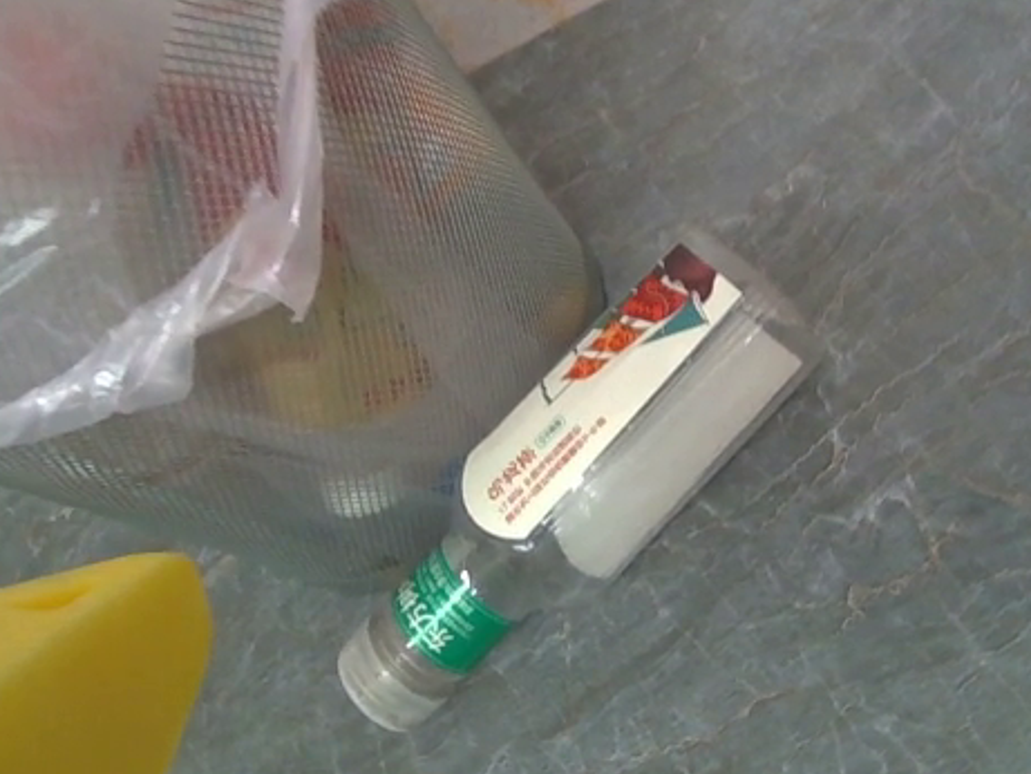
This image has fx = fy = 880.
1. What length does the bottle have?
a: 9.3 cm
b: 20.1 cm
b
2. please estimate depth for the bottle
a: 28.9 cm
b: 41.2 cm
a
3. What gripper opening do I need for the bottle?
a: 12.5 cm
b: 3.6 cm
c: 6.7 cm
c
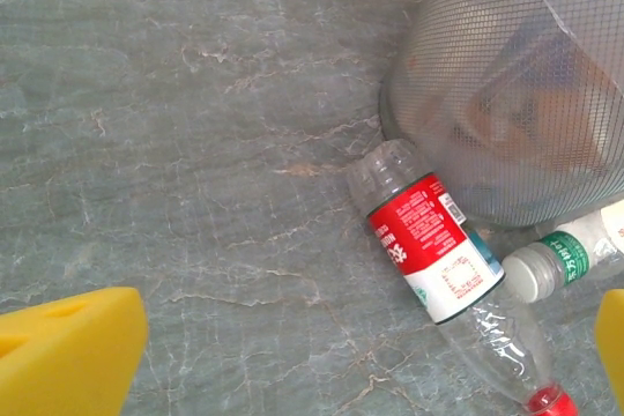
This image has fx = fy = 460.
4. please estimate depth for the red label
a: 58.4 cm
b: 17.0 cm
c: 31.6 cm
c
5. What gripper opening do I need for the red label?
a: 9.2 cm
b: 5.0 cm
b
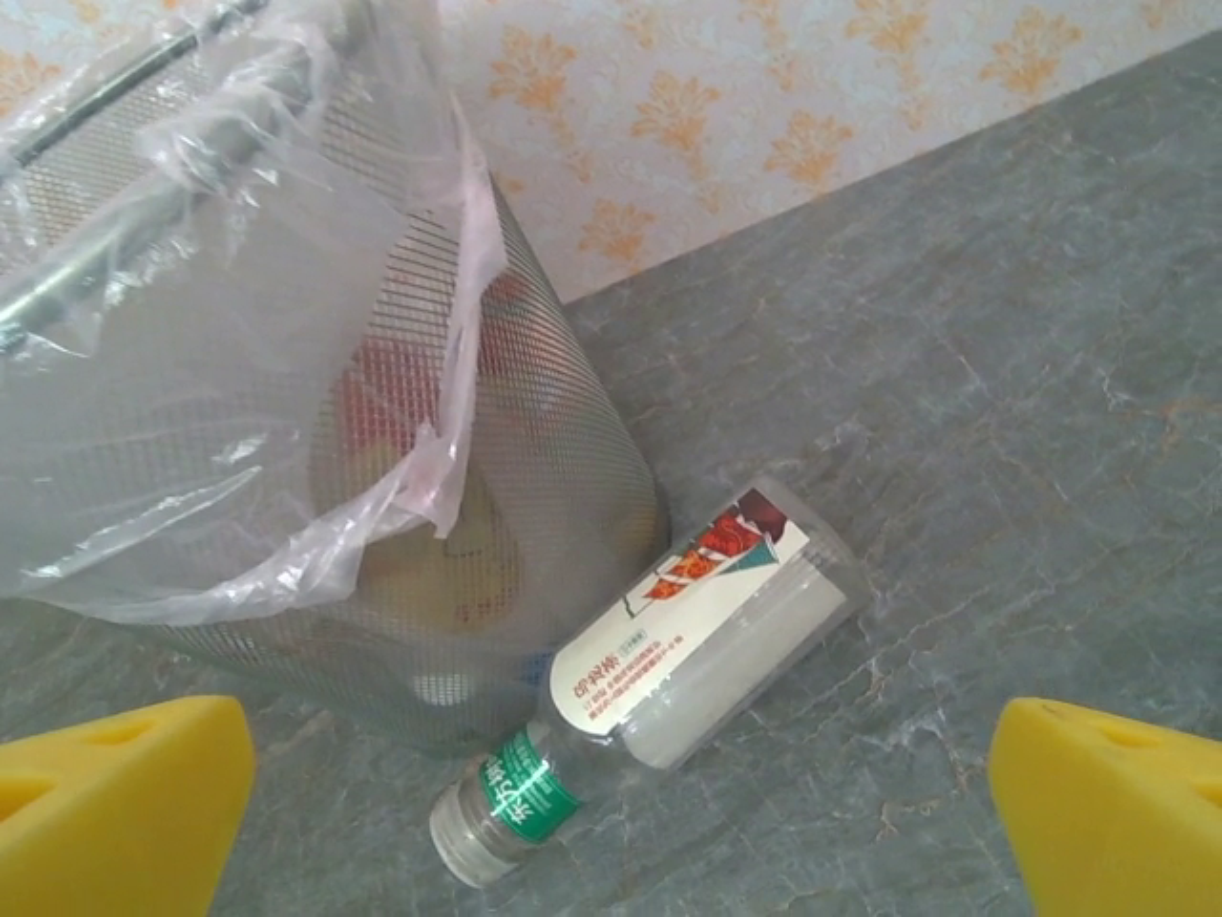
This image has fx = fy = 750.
6. please estimate depth for the bottle
a: 16.5 cm
b: 28.4 cm
b
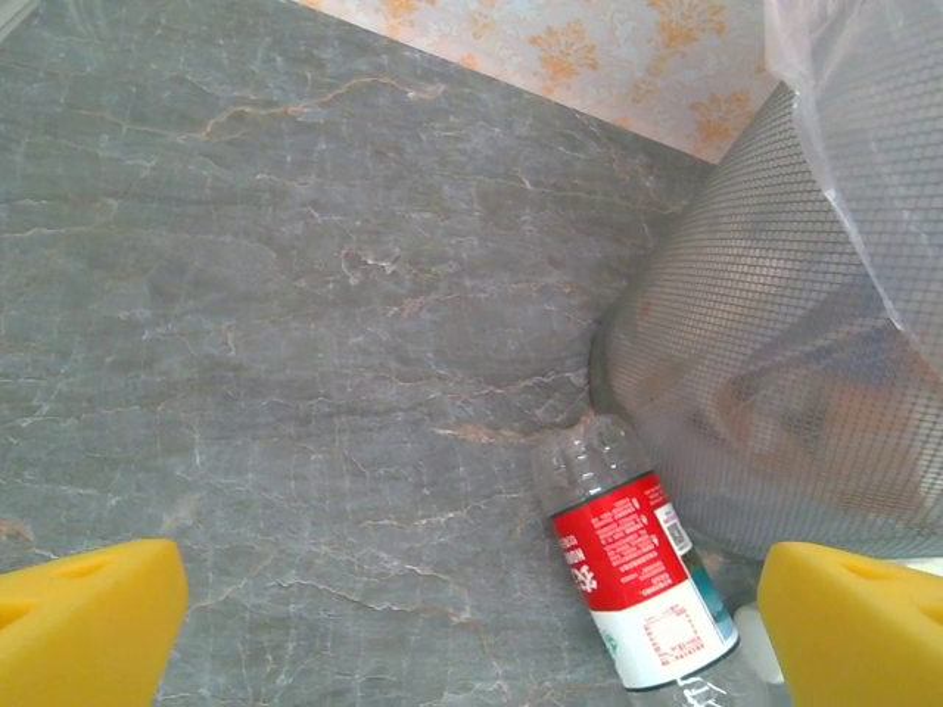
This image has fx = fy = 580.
7. please estimate depth for the red label
a: 28.1 cm
b: 59.4 cm
a
